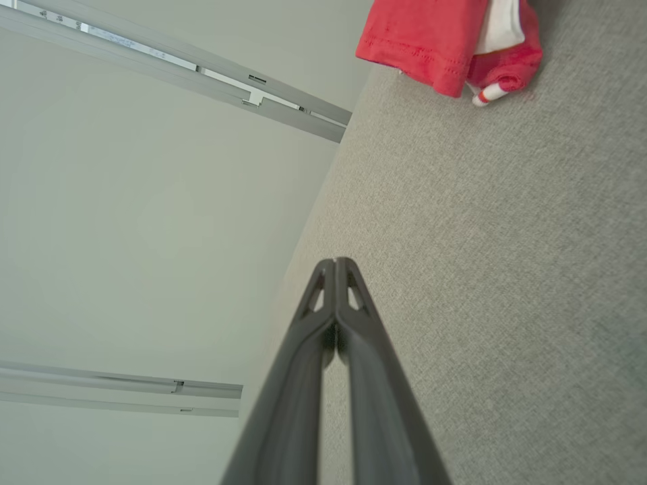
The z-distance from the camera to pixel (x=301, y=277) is 44.4 centimeters.
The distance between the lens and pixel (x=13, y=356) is 97.5 centimeters.
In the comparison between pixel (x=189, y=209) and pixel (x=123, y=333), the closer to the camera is pixel (x=189, y=209).
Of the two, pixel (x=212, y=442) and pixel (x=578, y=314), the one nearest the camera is pixel (x=578, y=314).
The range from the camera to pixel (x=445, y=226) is 20.6 centimeters.
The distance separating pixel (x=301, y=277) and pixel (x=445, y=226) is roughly 26.5 centimeters.
